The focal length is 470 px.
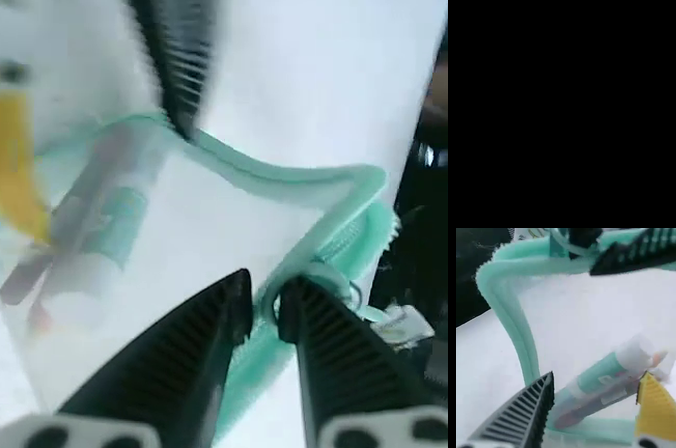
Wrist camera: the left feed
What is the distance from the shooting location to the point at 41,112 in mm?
260

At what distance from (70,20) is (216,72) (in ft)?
0.298

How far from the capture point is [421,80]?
0.416 meters

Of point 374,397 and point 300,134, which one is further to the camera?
point 300,134

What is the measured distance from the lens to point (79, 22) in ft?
0.844

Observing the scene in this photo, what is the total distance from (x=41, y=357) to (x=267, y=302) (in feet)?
0.692

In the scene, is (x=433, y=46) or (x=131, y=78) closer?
(x=131, y=78)

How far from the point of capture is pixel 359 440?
0.074m

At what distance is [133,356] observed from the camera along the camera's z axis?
4.03 inches

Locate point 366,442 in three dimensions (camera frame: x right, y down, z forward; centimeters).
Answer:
(2.3, 3.5, 7.3)

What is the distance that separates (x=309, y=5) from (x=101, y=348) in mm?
271

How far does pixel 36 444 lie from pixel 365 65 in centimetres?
37.0

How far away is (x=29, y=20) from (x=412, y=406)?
0.248 metres

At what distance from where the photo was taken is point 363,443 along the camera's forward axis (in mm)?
73

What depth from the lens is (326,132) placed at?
1.225ft

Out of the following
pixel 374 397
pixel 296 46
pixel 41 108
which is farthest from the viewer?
pixel 296 46

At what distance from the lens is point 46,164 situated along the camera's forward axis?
264mm

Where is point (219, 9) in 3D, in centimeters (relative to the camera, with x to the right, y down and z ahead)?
(-0.3, -13.4, 29.6)

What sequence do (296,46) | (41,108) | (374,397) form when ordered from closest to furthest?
(374,397), (41,108), (296,46)

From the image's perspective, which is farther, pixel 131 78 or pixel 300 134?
pixel 300 134

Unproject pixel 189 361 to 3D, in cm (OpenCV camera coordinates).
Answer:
(-0.7, 2.9, 10.0)

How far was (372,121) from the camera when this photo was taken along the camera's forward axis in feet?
1.306

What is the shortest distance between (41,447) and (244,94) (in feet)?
0.919
